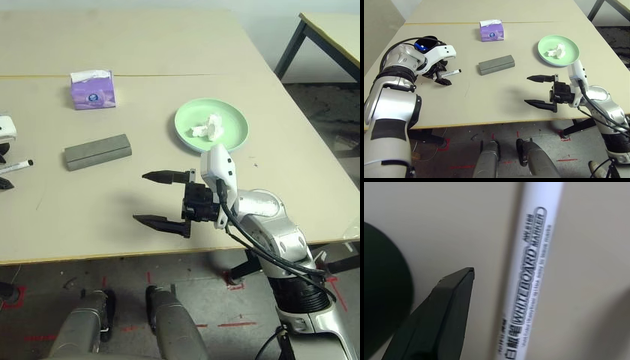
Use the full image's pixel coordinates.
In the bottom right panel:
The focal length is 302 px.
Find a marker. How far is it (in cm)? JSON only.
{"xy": [527, 266], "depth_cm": 12.2}
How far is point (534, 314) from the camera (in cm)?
13.9
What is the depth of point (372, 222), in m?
0.136
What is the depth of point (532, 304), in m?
0.129
